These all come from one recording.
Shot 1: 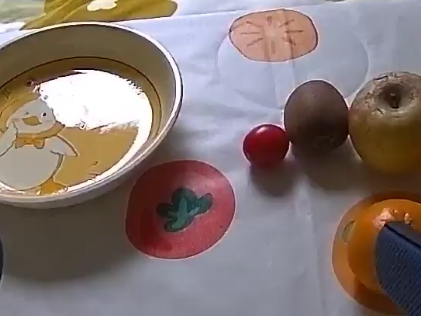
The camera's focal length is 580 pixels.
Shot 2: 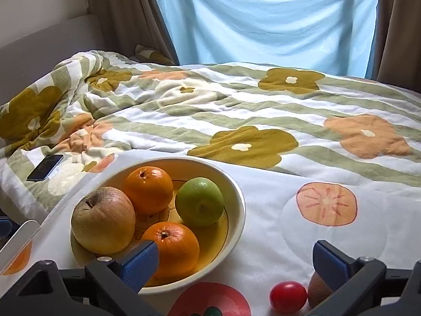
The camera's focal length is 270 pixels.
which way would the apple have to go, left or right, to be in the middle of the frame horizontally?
right

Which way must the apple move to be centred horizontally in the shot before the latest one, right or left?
left

